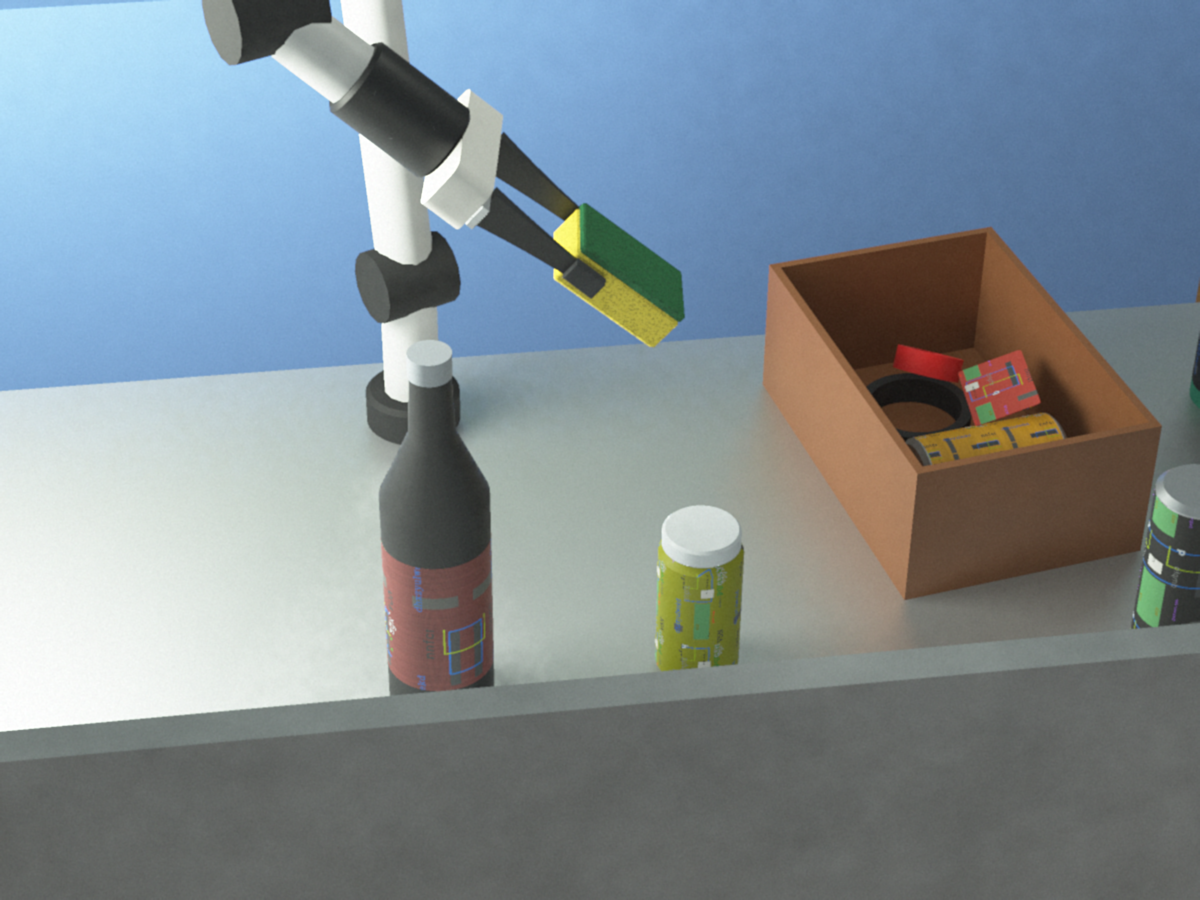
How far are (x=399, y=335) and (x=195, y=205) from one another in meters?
0.491

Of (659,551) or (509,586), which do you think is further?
(509,586)

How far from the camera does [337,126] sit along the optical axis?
2.420m

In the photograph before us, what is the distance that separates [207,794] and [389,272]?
3.030 ft

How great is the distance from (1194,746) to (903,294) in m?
0.994

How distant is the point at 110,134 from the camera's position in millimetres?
2391

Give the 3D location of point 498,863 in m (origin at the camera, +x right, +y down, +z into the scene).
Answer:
(-0.047, 0.190, 1.168)

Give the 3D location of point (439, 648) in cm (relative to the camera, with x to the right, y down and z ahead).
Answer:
(-11.1, 13.7, 176.2)

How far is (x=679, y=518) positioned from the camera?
1806 millimetres

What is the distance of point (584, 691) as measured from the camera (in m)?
1.128

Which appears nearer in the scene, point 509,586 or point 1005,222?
point 509,586

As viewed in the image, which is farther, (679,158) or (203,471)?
(679,158)

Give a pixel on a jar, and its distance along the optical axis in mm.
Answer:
[699,589], 1790 mm

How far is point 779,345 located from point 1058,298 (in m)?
0.653

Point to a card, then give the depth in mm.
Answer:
(998,388), 2033 mm

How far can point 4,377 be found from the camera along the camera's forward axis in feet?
8.309

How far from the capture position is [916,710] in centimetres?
114.8

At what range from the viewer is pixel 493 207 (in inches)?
65.56

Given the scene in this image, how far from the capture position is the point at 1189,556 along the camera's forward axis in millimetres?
1528
